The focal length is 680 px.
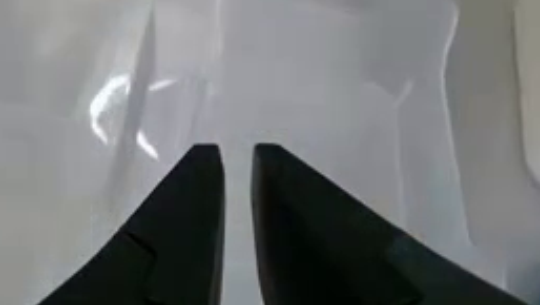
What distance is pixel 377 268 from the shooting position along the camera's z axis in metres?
0.07

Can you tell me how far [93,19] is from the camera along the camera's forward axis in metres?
0.43

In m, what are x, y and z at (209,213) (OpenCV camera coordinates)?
(-0.007, 0.007, 0.080)

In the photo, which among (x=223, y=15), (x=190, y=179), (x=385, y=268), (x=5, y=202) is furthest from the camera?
(x=223, y=15)

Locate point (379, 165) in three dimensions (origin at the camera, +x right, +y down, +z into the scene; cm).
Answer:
(6.2, 0.6, 41.1)

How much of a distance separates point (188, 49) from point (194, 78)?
0.082 ft

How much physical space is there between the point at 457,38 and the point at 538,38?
53 millimetres

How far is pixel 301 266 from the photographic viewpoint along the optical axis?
82 mm

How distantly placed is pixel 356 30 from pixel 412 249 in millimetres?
411

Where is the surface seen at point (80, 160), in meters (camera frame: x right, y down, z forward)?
(-0.104, 0.005, 0.370)

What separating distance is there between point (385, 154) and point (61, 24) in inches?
8.54

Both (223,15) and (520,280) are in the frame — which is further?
(223,15)

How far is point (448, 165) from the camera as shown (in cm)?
42.2

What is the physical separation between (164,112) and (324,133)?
9.6 cm

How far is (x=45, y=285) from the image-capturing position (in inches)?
12.91

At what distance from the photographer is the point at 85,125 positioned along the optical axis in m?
0.38

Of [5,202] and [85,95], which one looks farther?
[85,95]

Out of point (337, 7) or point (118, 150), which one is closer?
point (118, 150)

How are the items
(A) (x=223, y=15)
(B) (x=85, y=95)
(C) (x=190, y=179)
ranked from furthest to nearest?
(A) (x=223, y=15), (B) (x=85, y=95), (C) (x=190, y=179)

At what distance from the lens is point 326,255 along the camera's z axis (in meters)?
0.07

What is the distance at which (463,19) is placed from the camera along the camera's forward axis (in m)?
0.50

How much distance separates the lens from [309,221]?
8.0cm

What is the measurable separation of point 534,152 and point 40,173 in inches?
11.16
